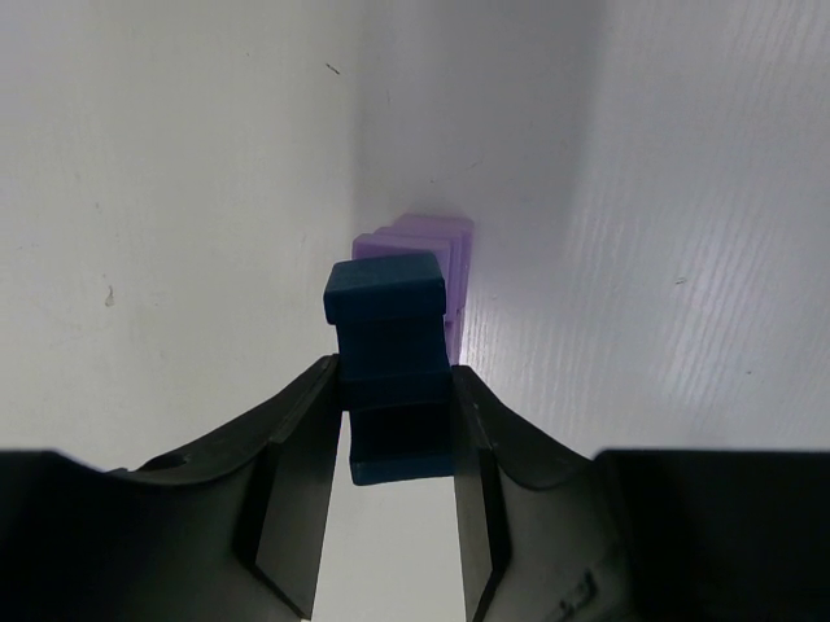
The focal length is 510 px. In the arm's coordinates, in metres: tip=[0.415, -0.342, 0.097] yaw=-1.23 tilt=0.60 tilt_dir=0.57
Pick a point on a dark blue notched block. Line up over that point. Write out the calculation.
Dark blue notched block: pixel (387, 305)
Where the gripper would land: (394, 372)
Gap right in the picture ≈ 0.001 m
Gap up in the picture ≈ 0.025 m
Picture right, in the arm's axes = (cos(yaw), sin(yaw)) = (cos(-1.23), sin(-1.23)) = (0.334, -0.942)
Picture up, in the arm's axes = (-sin(yaw), cos(yaw)) = (0.942, 0.334)
Move = gap right × picture right + gap up × picture up = 0.001 × (0.334, -0.942) + 0.025 × (0.942, 0.334) = (0.024, 0.007) m
New position = tip + move = (0.415, -0.342) + (0.024, 0.007) = (0.439, -0.335) m
Length of the move = √(0.024² + 0.007²) = 0.025 m
Lined up before the move (within 0.02 m)? 0.025 ≥ 0.02, so no
